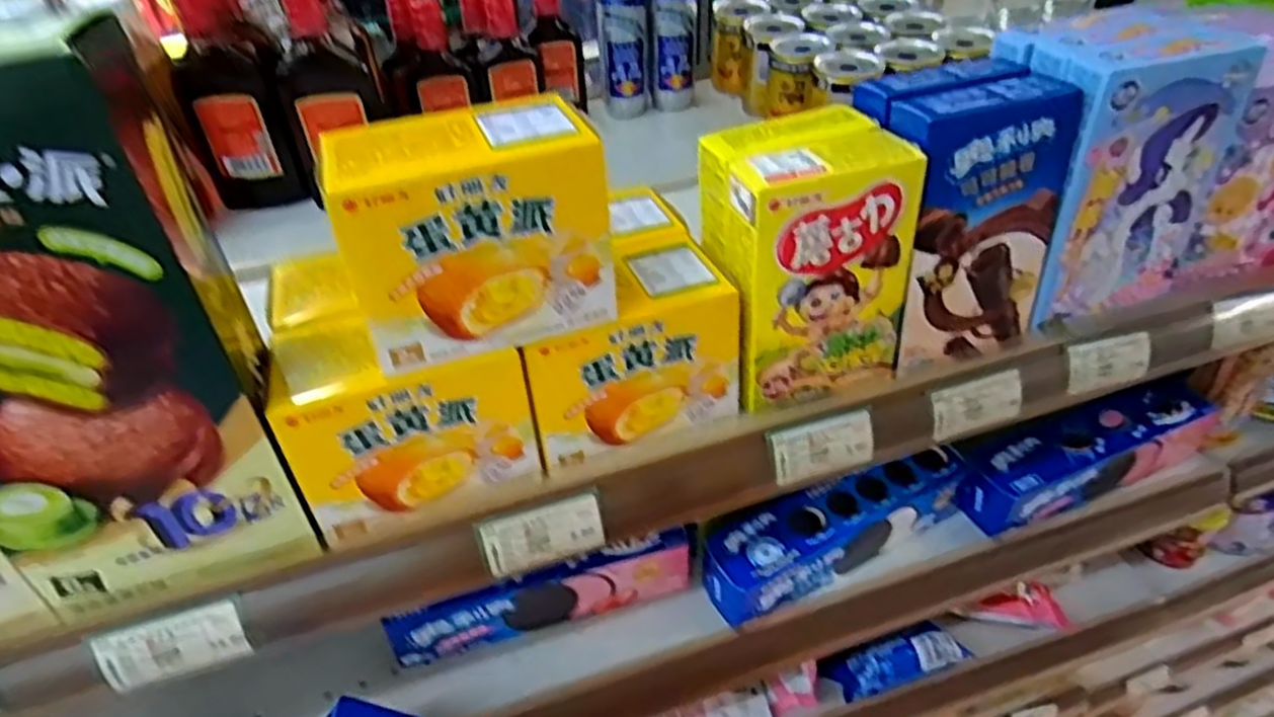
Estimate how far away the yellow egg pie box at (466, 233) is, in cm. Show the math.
Edge pixels: (334, 241), (608, 178)
Actual size ≈ 12.2 cm
Apparent size = √((608 - 334)² + (241 - 178)²) = 281 px
Focal length ≈ 770 px
Depth = focal length · actual size / apparent size = 770 · 12.2 / 281 = 33.4 cm
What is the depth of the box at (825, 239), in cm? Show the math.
Edge pixels: (813, 109), (813, 399)
Actual size ≈ 15.5 cm
Apparent size = 399 - 109 = 290 px
Depth = focal length · actual size / apparent size = 770 · 15.5 / 290 = 41.2 cm
